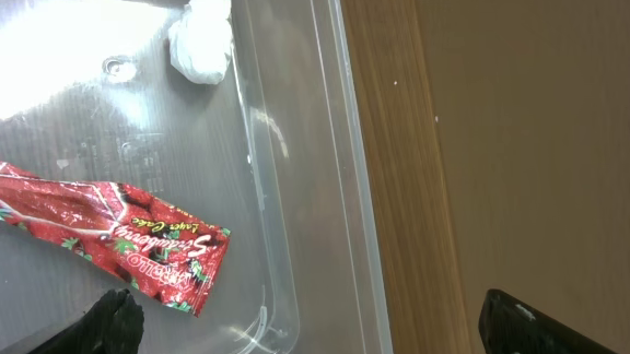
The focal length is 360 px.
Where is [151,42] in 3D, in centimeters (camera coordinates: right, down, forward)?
(-10.8, -8.9, 23.4)

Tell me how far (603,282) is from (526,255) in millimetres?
62

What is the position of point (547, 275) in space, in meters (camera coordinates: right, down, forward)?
(0.225, 0.096, 0.341)

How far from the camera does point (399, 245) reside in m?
0.369

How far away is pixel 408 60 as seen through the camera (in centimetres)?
41.0

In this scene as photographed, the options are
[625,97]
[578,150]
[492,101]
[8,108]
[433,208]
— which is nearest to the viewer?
[8,108]

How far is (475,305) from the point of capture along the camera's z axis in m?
0.401

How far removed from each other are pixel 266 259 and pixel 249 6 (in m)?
0.191

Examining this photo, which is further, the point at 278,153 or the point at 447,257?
the point at 447,257

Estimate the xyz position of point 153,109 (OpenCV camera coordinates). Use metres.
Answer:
(-0.105, -0.044, 0.230)

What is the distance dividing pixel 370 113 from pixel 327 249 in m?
0.186

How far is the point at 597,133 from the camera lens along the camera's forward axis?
11.59 inches

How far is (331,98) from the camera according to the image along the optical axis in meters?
0.209

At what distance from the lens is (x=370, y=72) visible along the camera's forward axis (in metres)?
0.372

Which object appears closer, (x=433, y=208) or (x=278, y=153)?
(x=278, y=153)

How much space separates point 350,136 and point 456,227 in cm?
25.9

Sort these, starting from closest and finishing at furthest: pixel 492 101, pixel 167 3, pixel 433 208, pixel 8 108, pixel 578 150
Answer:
1. pixel 8 108
2. pixel 167 3
3. pixel 578 150
4. pixel 492 101
5. pixel 433 208

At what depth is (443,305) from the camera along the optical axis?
1.330ft

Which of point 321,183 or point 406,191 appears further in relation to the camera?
point 406,191

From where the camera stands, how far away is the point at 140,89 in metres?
0.227

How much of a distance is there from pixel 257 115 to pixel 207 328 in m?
0.156

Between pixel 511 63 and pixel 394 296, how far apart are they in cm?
25.0

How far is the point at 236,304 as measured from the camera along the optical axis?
0.248 metres
